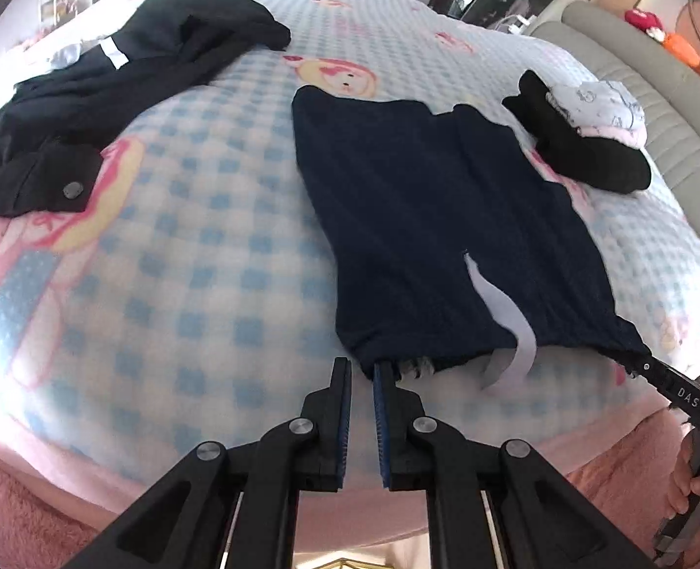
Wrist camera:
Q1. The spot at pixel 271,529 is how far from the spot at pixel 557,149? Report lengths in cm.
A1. 52.7 centimetres

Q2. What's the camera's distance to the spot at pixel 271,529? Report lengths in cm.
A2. 4.4 centimetres

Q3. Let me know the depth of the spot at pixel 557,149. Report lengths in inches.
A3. 13.9 inches

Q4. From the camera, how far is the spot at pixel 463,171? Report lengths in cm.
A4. 23.3 centimetres

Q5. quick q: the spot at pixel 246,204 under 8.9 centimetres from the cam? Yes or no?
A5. no

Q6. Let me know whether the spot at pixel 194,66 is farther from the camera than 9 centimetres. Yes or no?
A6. yes

